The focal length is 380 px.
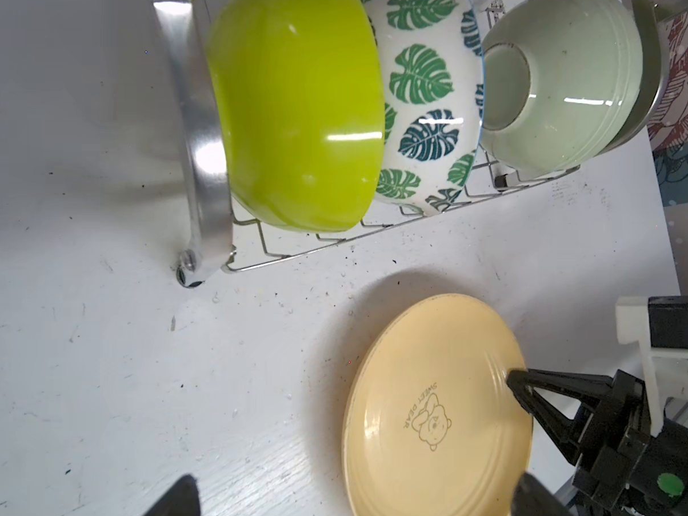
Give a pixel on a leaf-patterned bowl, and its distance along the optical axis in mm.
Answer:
(425, 86), 165 mm

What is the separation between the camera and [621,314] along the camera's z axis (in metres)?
0.282

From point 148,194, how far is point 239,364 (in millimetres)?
116

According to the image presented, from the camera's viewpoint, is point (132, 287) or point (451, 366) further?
point (451, 366)

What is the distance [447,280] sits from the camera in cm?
35.0

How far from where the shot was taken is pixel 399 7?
0.165 m

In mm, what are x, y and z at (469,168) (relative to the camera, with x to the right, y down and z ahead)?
(60, -39, 182)

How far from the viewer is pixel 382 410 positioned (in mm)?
302

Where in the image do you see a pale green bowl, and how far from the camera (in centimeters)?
(562, 79), 23.3 centimeters

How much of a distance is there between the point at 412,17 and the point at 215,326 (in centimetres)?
19.8

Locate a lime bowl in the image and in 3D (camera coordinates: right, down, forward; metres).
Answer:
[294, 98], at (-0.018, -0.054, 0.142)

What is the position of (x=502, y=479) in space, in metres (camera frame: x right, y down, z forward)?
(0.145, 0.189, 0.342)

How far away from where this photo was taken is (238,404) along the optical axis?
0.836ft

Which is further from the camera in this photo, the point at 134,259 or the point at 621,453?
the point at 621,453

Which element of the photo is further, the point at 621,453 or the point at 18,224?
the point at 621,453

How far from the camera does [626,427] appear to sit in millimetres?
276

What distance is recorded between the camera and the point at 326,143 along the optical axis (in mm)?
148

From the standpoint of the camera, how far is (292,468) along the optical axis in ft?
0.877

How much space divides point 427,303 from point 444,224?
0.276ft

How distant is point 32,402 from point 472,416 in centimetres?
31.4
